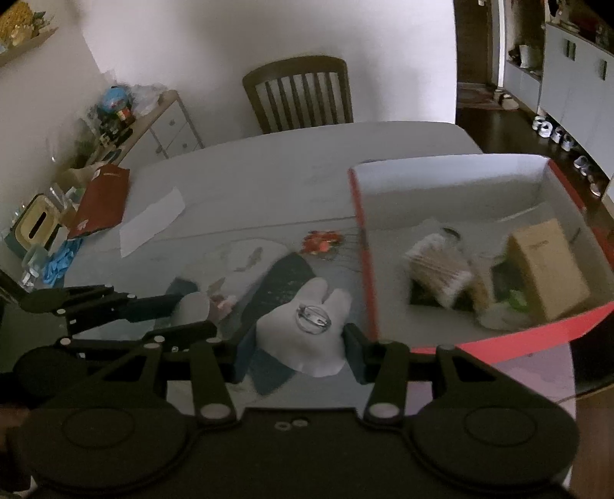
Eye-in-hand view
Who is nearer to the camera, the point at (491, 128) or the point at (143, 425)?
The closer one is the point at (143, 425).
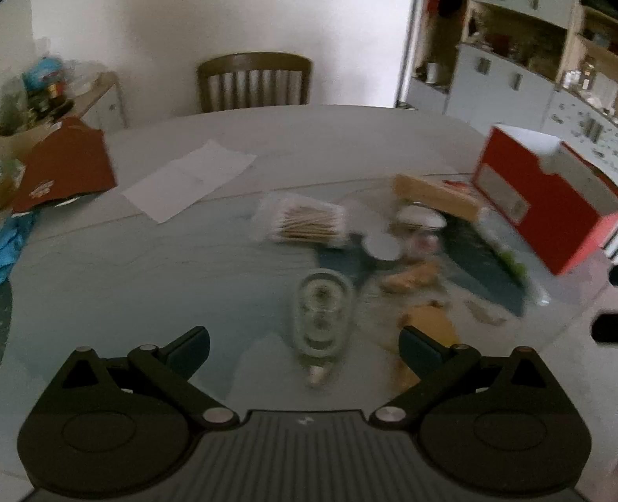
Who is nearer to the camera, the point at (304, 185) or the point at (319, 299)?
The closer one is the point at (319, 299).
